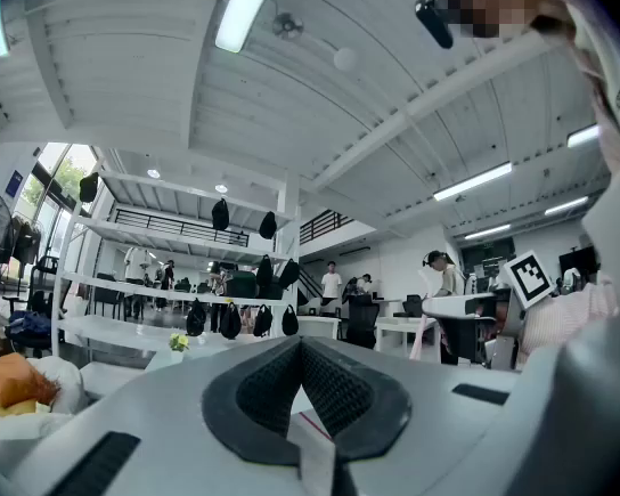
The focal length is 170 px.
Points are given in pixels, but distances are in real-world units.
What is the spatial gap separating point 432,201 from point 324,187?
2.205 meters

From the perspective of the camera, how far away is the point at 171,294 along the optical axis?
96.7 centimetres

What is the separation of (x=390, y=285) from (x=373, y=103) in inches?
167.82

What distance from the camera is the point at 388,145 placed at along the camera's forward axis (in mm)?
1991

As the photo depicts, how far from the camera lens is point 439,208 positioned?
3.228 metres

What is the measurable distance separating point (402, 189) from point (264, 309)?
9.941 ft

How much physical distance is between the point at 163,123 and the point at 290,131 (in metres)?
1.572

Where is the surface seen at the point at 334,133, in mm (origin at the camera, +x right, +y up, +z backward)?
(317, 1394, -1902)

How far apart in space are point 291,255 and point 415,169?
2.319 meters

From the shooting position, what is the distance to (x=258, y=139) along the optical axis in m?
1.938

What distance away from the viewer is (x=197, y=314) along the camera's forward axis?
100.5 cm

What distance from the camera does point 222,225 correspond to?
1.279 metres

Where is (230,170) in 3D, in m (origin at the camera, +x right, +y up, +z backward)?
(-1.045, 1.054, -2.064)

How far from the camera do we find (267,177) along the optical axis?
227.0cm

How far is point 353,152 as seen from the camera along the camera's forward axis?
2.040 meters

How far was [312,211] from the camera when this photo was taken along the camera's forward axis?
217.31 inches

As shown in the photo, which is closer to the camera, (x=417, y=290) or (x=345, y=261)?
(x=417, y=290)

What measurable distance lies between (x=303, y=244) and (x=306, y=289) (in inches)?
63.88

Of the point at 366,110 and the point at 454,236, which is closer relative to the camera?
the point at 366,110

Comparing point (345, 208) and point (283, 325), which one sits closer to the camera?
point (283, 325)

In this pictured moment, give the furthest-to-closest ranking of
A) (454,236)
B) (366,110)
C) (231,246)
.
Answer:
1. (454,236)
2. (366,110)
3. (231,246)

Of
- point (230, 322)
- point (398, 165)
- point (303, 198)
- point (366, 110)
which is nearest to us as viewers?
point (230, 322)

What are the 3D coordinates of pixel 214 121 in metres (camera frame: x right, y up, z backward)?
(-1.075, 1.498, -1.580)
